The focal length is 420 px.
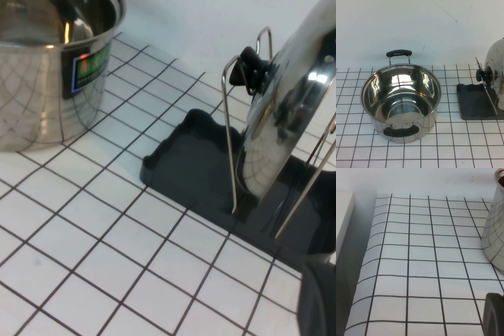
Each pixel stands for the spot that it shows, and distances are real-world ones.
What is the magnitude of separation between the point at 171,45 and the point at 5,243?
1.366 feet

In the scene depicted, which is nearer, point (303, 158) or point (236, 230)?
point (236, 230)

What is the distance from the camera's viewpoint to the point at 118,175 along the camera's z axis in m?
0.45

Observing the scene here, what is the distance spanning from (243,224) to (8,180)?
0.23 meters

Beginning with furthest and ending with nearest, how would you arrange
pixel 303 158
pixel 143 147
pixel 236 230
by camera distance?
pixel 303 158, pixel 143 147, pixel 236 230

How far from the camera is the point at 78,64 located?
394mm

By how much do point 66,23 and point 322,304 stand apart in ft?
1.66

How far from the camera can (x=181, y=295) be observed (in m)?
0.37

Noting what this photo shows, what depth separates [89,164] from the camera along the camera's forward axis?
450mm

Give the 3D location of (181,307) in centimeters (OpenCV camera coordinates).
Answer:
(1.1, 11.9, 36.0)

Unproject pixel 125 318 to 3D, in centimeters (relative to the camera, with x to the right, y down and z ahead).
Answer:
(-3.4, 12.1, 34.2)

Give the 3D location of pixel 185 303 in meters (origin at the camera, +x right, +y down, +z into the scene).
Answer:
(0.015, 0.117, 0.363)

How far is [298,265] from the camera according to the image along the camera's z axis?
414mm

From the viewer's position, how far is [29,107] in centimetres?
39.9

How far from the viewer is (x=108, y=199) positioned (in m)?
0.42

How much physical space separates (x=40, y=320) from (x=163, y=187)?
0.18 metres

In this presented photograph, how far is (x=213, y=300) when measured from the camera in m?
0.37

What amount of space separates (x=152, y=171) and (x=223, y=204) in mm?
87

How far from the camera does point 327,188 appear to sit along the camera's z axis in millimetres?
502

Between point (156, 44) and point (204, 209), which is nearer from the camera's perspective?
point (204, 209)

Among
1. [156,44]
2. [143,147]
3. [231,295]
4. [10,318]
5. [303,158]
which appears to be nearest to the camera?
[10,318]

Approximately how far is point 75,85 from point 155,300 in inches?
8.46

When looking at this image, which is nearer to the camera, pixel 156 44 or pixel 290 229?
pixel 290 229
